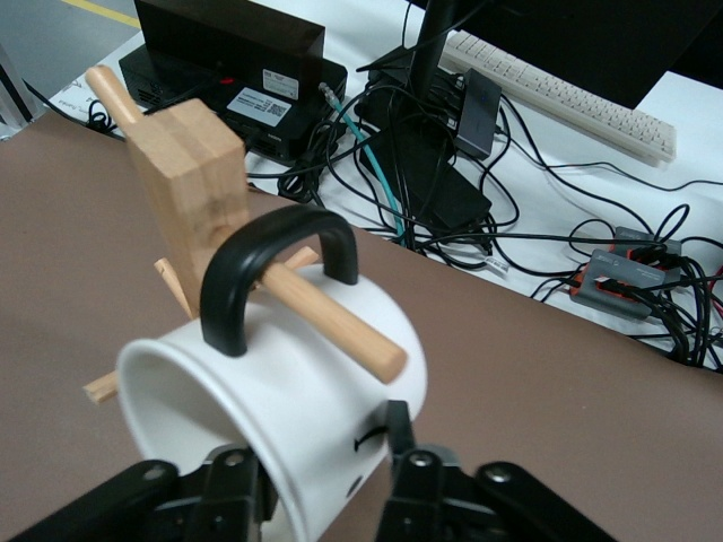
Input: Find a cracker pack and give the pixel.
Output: not found
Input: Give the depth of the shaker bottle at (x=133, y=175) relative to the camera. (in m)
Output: no shaker bottle visible
